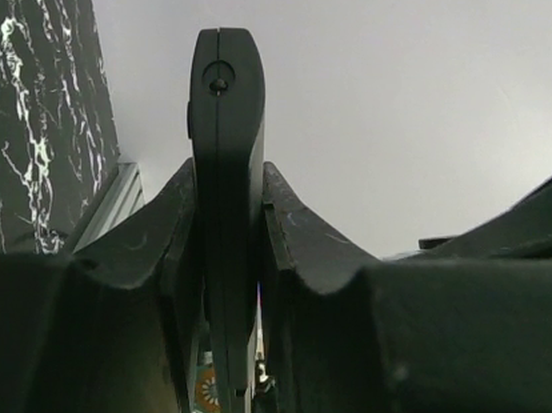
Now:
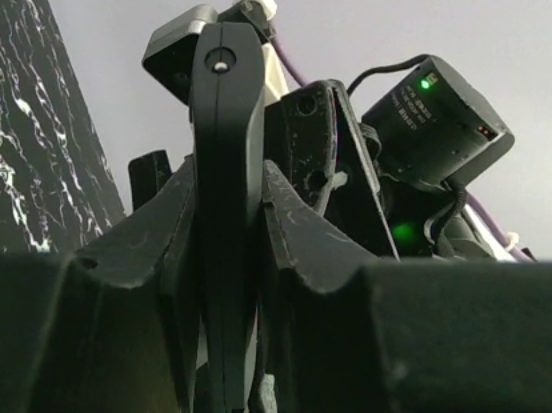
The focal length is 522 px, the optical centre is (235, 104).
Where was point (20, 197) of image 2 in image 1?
[25, 91]
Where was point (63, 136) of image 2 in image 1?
[68, 32]
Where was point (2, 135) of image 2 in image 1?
[13, 21]
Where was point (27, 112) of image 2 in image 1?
[38, 0]
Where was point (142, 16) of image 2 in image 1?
out of view
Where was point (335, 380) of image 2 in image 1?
on the gripper
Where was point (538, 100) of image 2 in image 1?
[538, 88]
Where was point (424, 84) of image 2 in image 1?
moved
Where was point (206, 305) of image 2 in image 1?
on the gripper
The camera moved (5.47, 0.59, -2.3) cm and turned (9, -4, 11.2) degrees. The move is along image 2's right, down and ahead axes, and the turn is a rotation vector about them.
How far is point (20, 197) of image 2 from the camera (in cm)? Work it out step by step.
In image 1: (25, 91)
Lens distortion: small
Corrected for the turn = (25, 91) rotated by (-9, 4, -11.2) degrees = (73, 210)
Parallax in x = 73 − 20 = 53 px
Pixels from centre = 73 − 235 = -162 px
Depth = (focal length × move right − pixels from centre × move ahead) / parallax = (522 × 5.47 − (-162) × (-2.3)) / 53 = (2855.34 − 372.6) / 53 = 2482.74 / 53 = 46.8 cm
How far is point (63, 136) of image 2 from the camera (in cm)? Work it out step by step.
In image 1: (68, 32)
Lens distortion: small
Corrected for the turn = (68, 32) rotated by (-9, 4, -11.2) degrees = (105, 144)
Parallax in x = 105 − 63 = 42 px
Pixels from centre = 105 − 235 = -130 px
Depth = (focal length × move right − pixels from centre × move ahead) / parallax = (522 × 5.47 − (-130) × (-2.3)) / 42 = (2855.34 − 299) / 42 = 2556.34 / 42 = 60.9 cm
